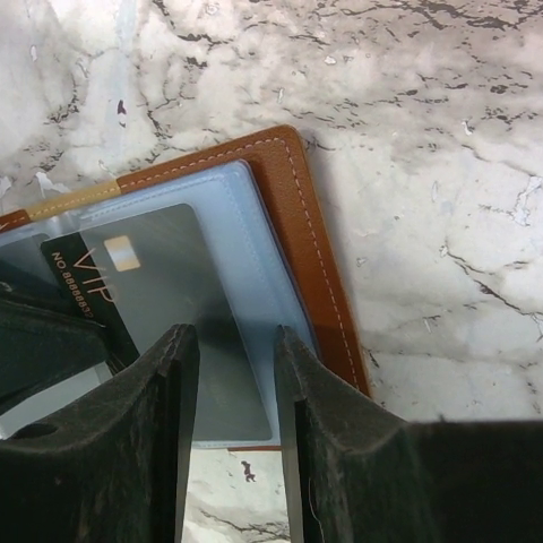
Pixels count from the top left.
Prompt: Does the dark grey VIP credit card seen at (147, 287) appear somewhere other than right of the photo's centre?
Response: yes

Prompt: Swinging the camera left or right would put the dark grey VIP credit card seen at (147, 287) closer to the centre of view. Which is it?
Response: left

